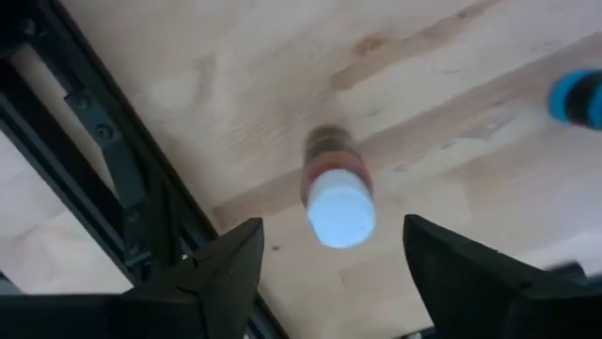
To grasp the black frame rail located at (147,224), the jaws have to slide left.
The white cap lies roughly 1.2 cm from the fingertips.
To be level with the black frame rail, the gripper must still advance 5.5 cm.
